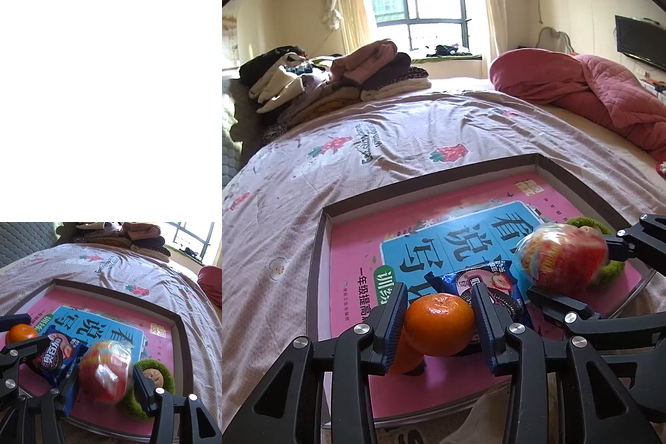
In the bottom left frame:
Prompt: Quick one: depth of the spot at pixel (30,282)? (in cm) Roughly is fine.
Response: Its depth is about 26 cm.

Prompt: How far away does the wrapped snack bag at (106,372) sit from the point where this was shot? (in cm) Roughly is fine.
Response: Depth: 9 cm.

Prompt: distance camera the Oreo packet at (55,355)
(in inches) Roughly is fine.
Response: Looks like 5 in.

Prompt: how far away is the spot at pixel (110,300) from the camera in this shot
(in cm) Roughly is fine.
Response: Close to 24 cm.

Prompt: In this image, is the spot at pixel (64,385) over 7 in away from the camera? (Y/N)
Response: N

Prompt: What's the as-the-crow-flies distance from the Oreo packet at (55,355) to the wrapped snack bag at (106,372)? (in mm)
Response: Looks like 64 mm.

